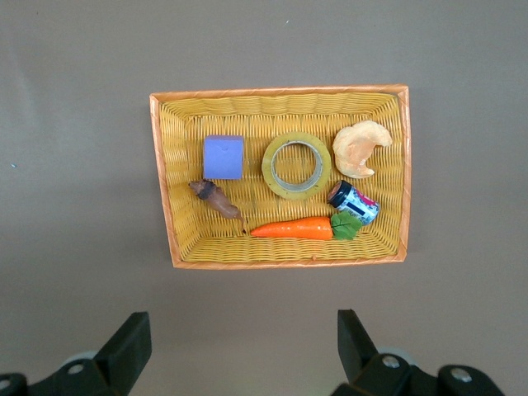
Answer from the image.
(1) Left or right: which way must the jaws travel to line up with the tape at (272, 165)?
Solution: right
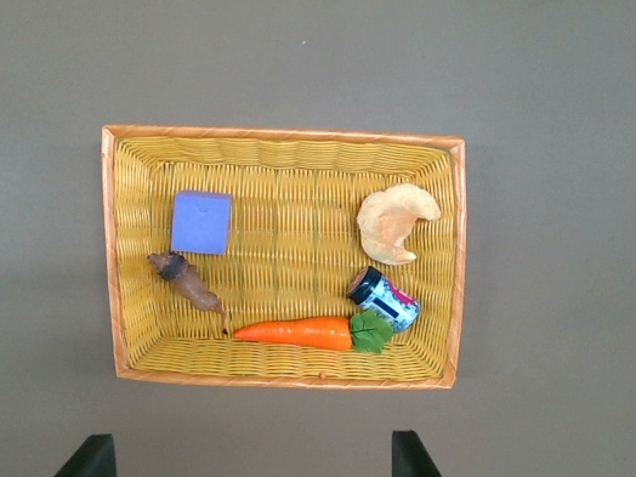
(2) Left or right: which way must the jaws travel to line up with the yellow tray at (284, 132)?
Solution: right
